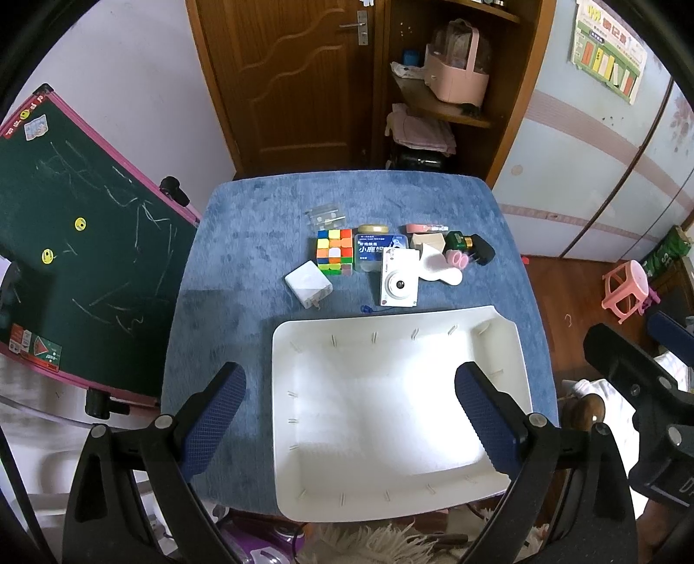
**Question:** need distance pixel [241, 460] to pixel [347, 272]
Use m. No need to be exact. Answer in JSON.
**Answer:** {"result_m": 0.32}

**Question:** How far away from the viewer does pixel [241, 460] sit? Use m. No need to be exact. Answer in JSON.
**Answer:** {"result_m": 0.29}

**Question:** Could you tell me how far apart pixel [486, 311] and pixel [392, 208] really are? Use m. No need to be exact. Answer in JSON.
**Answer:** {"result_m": 0.27}

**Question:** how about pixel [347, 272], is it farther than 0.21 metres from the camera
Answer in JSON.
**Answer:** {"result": true}

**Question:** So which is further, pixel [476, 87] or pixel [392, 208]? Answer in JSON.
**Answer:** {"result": "pixel [476, 87]"}

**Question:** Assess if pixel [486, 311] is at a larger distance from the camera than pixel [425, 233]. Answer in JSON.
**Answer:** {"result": false}

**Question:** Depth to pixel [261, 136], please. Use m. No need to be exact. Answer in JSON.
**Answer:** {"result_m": 1.22}

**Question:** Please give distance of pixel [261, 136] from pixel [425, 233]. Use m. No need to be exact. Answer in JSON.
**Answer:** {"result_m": 1.24}

